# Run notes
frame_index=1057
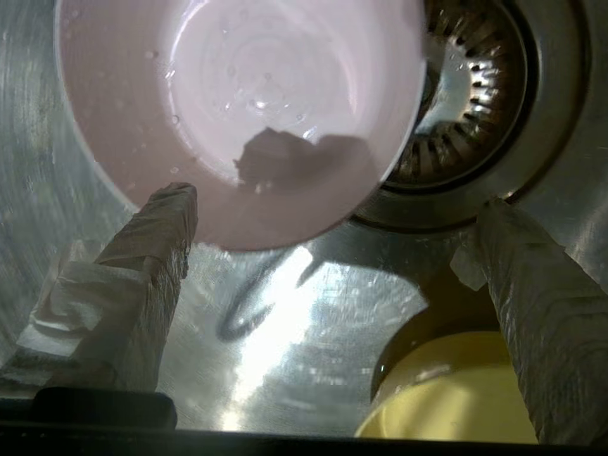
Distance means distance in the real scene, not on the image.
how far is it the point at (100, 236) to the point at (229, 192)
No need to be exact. 83 mm
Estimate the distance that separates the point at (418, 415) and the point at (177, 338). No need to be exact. 126 mm
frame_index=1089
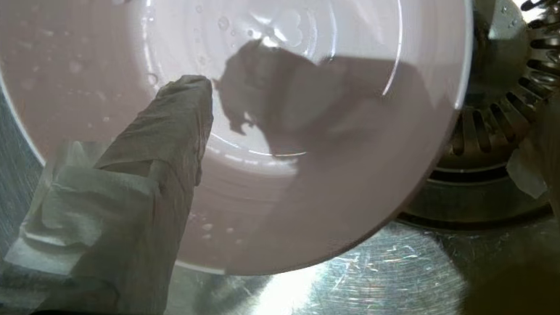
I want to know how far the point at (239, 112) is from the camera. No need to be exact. 155 mm
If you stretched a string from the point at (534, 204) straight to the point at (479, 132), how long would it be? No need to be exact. 29 mm
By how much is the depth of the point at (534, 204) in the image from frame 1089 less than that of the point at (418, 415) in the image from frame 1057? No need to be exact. 47 mm
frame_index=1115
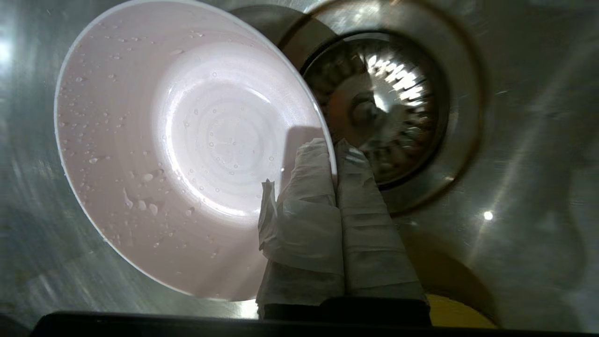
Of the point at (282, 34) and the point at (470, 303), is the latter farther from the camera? yep
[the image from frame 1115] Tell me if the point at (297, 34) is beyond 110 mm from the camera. yep
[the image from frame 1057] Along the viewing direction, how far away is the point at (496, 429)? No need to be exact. 184 mm
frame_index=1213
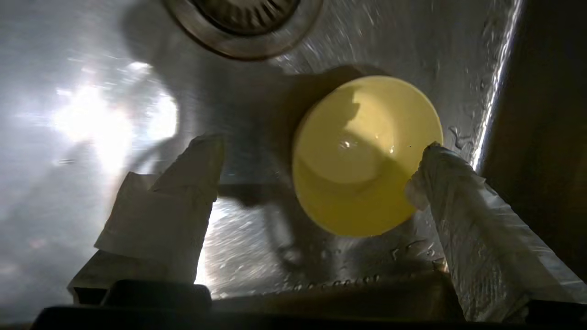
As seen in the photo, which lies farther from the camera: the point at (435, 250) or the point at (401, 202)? the point at (435, 250)
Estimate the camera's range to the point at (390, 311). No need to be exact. 297 mm
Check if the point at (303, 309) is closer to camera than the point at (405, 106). nope
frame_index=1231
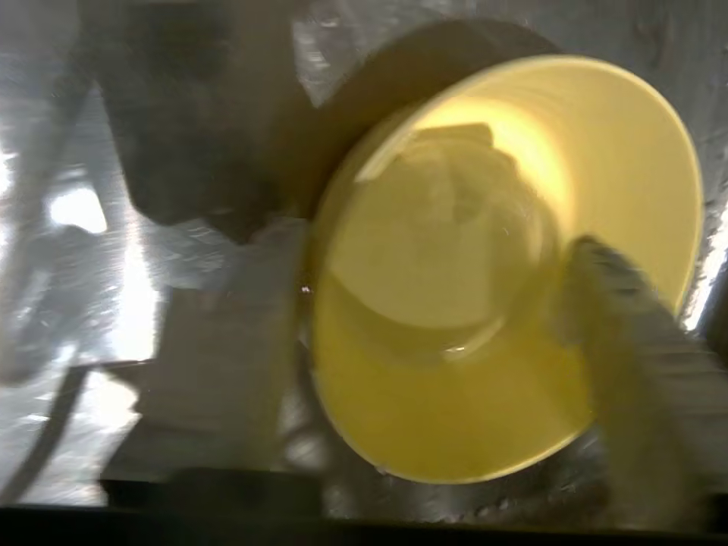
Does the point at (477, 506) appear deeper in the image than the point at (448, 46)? yep
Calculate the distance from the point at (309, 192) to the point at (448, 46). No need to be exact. 57 mm
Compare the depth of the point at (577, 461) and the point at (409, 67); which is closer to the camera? the point at (409, 67)
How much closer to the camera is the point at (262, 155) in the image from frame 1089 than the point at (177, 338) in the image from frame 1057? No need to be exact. 59 mm
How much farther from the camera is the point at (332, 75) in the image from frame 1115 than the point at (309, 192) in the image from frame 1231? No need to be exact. 24 mm
